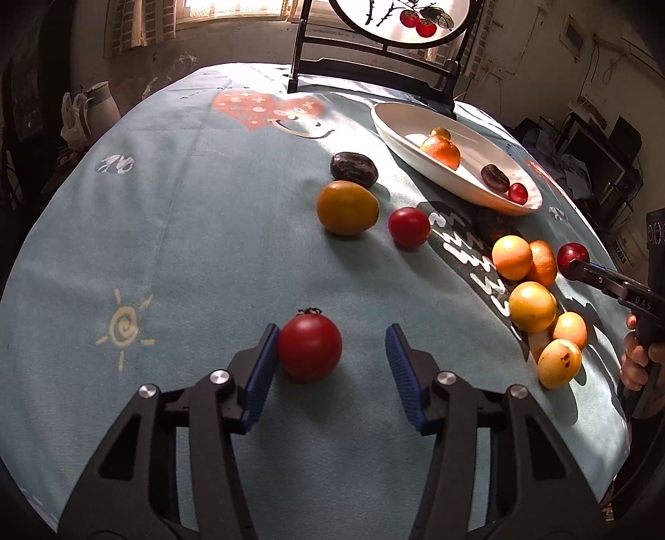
(1) Say the depth of pixel (238, 92). Roughly is fine.
Solution: 31cm.
(2) I'd like the distance from the camera to pixel (385, 368). Roughly is fine.
Solution: 13cm.
(3) Which sits in front relative to the camera, pixel (469, 310) or pixel (382, 107)?
Solution: Pixel (469, 310).
(4) Pixel (439, 89) or pixel (283, 422): which one is farther away from the camera?
Solution: Pixel (439, 89).
(5) From where this photo was taken, how far away is pixel (436, 105)? Roughly is fine.
Solution: 49cm.
(6) Determine the distance from pixel (439, 89) to pixel (385, 368). Roughly is fine.
Solution: 62cm.
